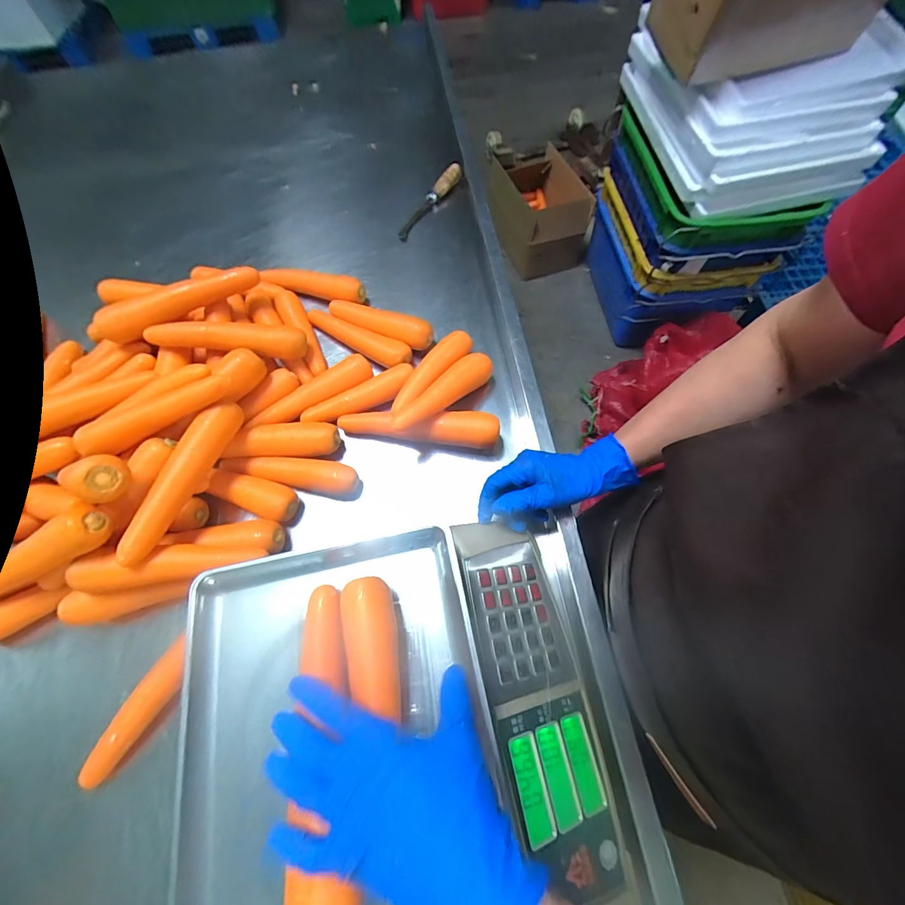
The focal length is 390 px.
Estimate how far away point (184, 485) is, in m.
0.424
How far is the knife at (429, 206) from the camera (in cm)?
74.4
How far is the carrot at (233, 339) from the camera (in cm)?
55.8
